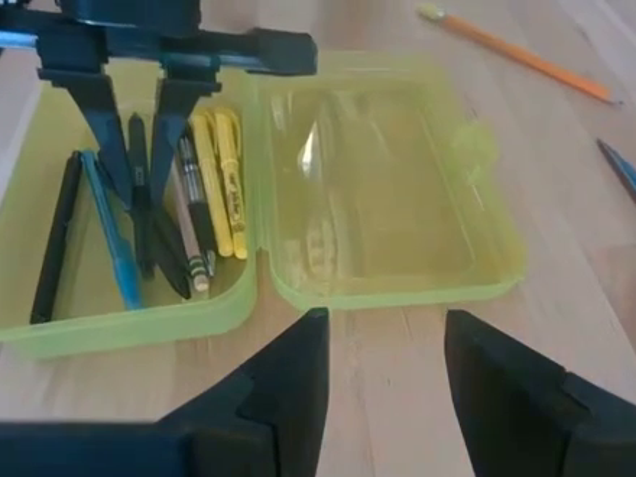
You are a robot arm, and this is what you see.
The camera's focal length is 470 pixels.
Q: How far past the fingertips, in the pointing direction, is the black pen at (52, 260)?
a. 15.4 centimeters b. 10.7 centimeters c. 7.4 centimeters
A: a. 15.4 centimeters
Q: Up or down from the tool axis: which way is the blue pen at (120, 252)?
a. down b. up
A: a. down
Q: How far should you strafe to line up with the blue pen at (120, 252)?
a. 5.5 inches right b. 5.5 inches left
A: b. 5.5 inches left
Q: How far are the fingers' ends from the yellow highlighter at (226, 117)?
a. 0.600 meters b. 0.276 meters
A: b. 0.276 meters
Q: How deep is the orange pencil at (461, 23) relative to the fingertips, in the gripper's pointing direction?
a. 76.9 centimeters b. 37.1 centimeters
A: b. 37.1 centimeters
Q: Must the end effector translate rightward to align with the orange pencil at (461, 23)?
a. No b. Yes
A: b. Yes
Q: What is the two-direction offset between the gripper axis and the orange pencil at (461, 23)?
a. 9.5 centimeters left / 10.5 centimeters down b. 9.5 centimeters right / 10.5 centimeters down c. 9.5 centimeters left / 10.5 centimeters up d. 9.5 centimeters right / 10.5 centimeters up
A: d. 9.5 centimeters right / 10.5 centimeters up
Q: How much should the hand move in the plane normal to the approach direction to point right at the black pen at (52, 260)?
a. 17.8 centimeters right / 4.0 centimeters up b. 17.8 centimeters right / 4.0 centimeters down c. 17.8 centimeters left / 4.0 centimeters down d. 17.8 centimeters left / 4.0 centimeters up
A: c. 17.8 centimeters left / 4.0 centimeters down
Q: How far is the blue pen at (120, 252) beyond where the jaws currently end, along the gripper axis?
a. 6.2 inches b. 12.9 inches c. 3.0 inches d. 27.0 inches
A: a. 6.2 inches
